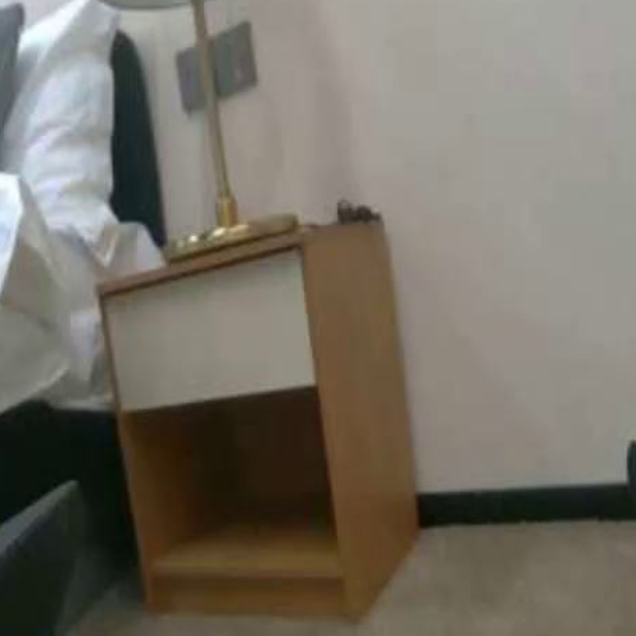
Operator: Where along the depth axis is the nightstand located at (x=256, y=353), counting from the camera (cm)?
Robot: roughly 100.0 cm
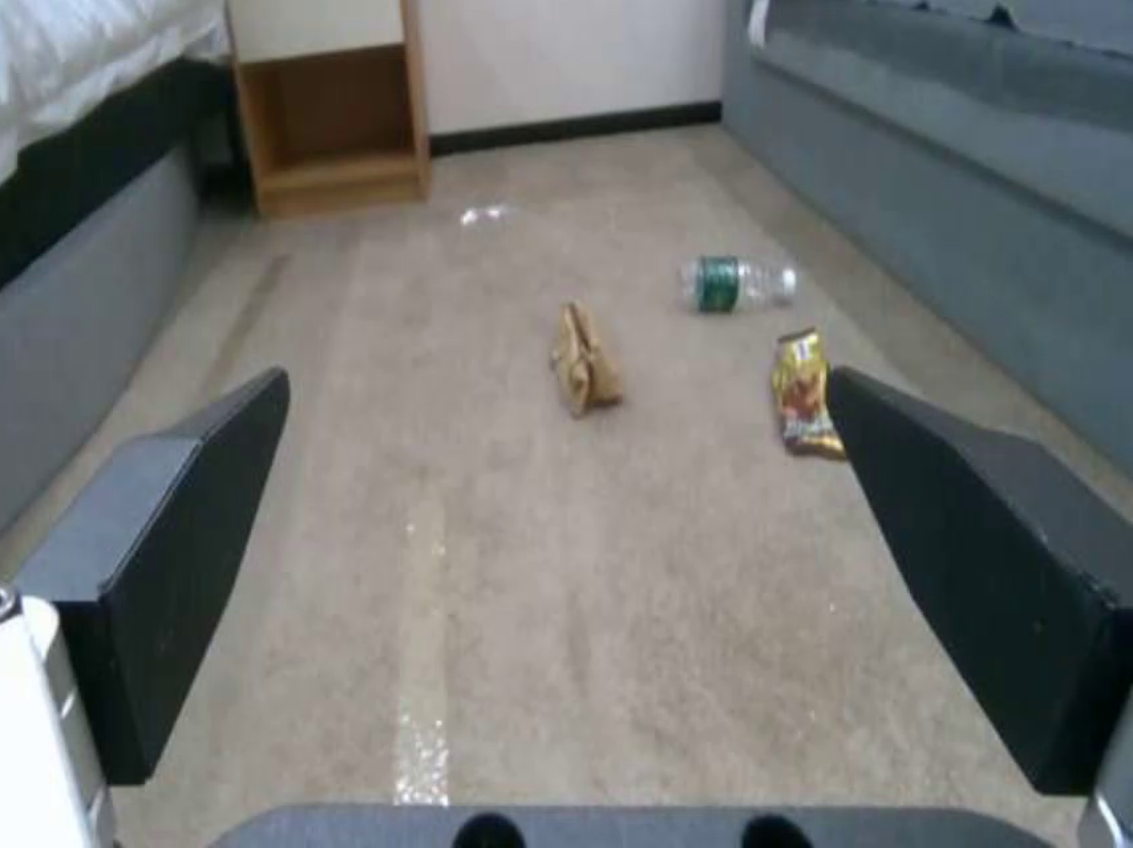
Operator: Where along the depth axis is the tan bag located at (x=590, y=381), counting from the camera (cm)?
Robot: roughly 83.6 cm
